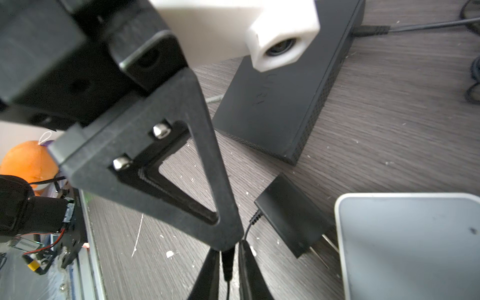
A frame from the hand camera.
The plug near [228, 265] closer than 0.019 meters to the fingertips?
yes
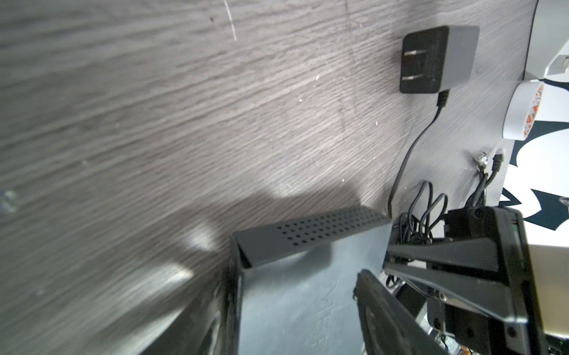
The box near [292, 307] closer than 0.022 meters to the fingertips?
yes
